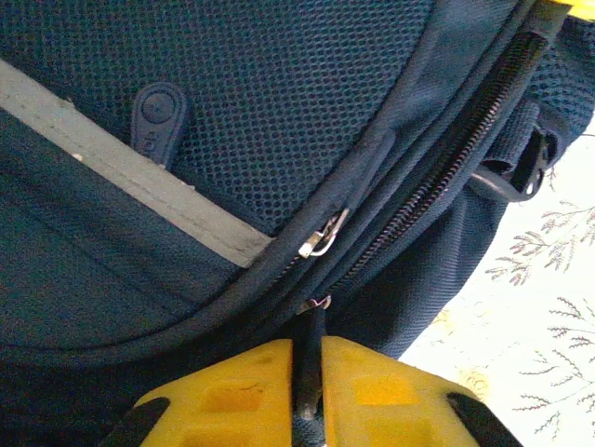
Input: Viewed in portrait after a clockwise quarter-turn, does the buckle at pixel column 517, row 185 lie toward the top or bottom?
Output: bottom
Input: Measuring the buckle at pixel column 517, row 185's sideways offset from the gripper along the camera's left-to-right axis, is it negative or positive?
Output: positive
